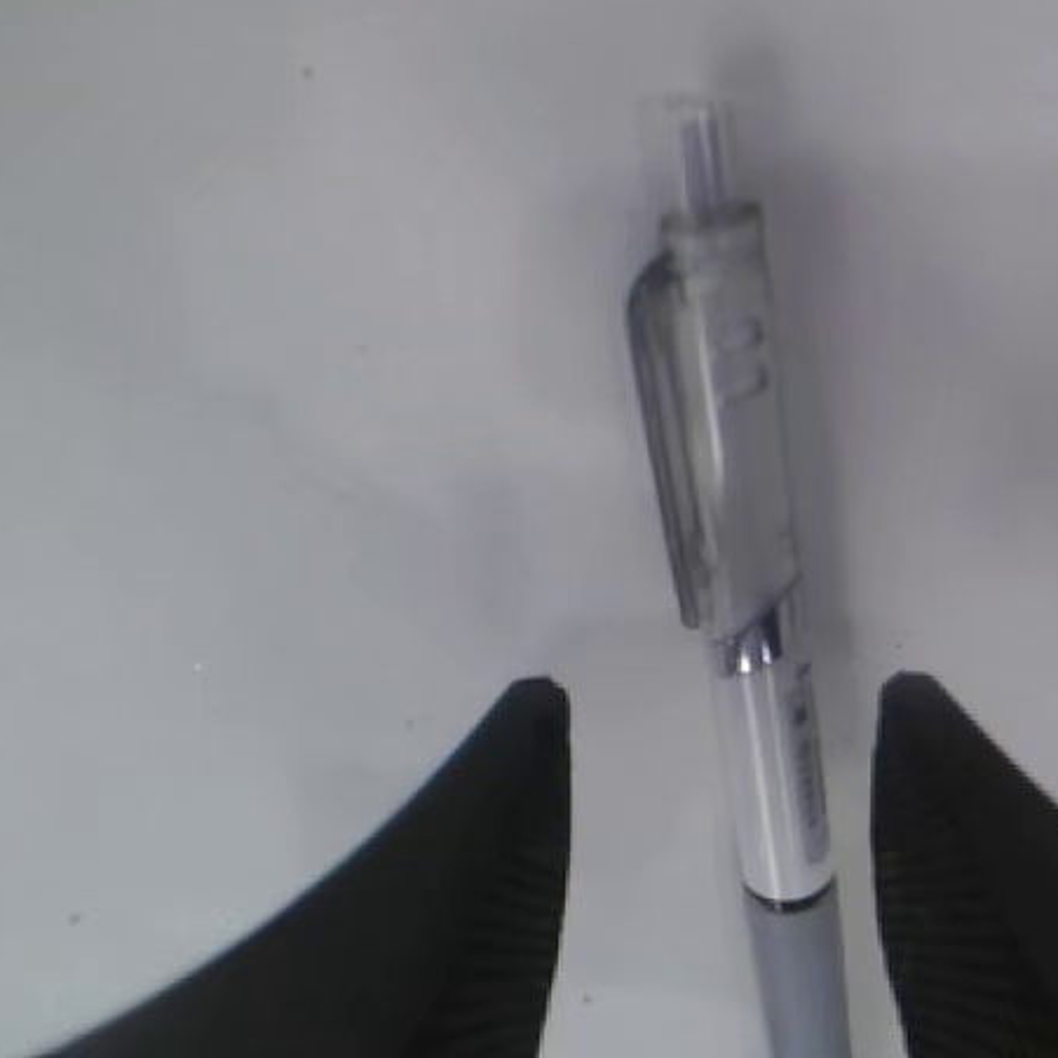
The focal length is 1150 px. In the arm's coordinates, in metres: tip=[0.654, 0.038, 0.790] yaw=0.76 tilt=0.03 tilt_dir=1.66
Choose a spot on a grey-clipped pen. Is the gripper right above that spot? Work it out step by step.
Grey-clipped pen: pixel (747, 613)
Where the gripper would land: (717, 691)
Error right in the picture: about 0.003 m
Error up in the picture: about 0.009 m
Picture right, in the arm's axes = (cos(yaw), sin(yaw)) = (cos(0.76), sin(0.76)) = (0.725, 0.689)
Picture up, in the arm's axes = (-sin(yaw), cos(yaw)) = (-0.689, 0.725)
Move = error right * picture right + error up * picture up = 0.003 * (0.725, 0.689) + 0.009 * (-0.689, 0.725) = (-0.004, 0.009) m
New position = tip + move = (0.654, 0.038) + (-0.004, 0.009) = (0.650, 0.047) m
Distance to move = sqrt((-0.004)^2 + 0.009^2) = 0.010 m
Lined up (within 0.02 m)? 0.010 < 0.02, so yes
